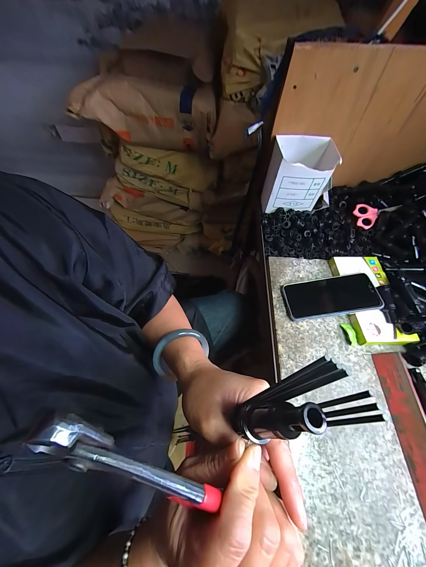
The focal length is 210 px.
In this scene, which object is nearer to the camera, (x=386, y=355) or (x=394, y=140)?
(x=386, y=355)

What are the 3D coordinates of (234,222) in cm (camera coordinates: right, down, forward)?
(12.4, -36.0, 125.8)

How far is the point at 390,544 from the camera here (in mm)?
247

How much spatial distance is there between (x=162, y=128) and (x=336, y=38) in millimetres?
661

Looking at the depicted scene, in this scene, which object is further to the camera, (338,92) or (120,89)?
(120,89)

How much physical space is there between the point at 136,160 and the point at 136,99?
231mm

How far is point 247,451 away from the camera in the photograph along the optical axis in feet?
0.451

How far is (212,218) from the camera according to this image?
4.160ft

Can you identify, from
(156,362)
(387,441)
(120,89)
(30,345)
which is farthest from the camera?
(120,89)

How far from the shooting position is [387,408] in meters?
0.320

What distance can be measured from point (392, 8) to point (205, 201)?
81.0 centimetres

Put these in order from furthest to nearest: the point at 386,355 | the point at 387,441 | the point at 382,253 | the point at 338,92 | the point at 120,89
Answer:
1. the point at 120,89
2. the point at 382,253
3. the point at 338,92
4. the point at 386,355
5. the point at 387,441

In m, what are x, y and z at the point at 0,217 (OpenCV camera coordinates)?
(-0.157, -0.049, 0.158)

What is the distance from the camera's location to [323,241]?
501 millimetres

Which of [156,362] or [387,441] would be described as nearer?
[156,362]

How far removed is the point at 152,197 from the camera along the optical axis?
1163 millimetres

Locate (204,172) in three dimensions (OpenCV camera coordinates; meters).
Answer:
(-0.039, -0.504, 0.967)

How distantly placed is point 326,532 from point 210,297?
440mm

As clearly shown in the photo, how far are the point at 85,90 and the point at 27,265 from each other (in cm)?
105.2

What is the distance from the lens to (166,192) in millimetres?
1113

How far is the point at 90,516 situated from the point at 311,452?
0.881ft

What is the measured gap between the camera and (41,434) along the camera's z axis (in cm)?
8.6

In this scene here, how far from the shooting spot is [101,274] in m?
0.231
